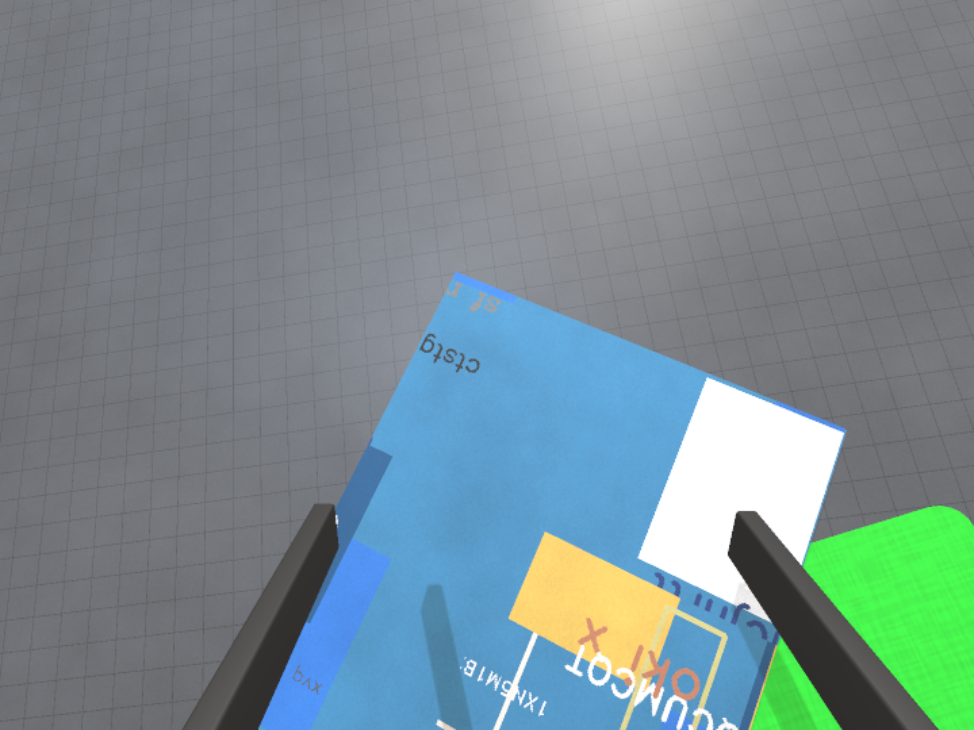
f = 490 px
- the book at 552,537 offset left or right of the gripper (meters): 0.011 to the right
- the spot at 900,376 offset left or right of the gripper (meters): 0.143 to the right
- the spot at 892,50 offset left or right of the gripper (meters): 0.166 to the right
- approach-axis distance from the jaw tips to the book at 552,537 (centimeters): 4.3
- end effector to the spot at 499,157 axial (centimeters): 14.6
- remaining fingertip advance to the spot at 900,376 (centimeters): 8.0
